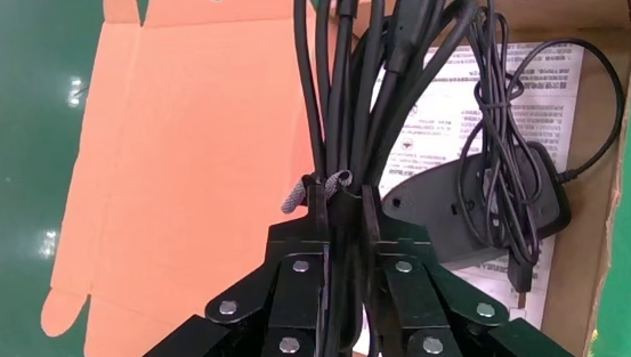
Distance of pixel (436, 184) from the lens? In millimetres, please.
278 mm
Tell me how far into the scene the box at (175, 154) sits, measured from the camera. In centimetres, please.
40 cm
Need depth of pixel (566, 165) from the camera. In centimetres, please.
26 cm
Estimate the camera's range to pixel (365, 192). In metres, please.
0.16 m
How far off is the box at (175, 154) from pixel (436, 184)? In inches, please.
9 in
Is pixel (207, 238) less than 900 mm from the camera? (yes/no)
yes
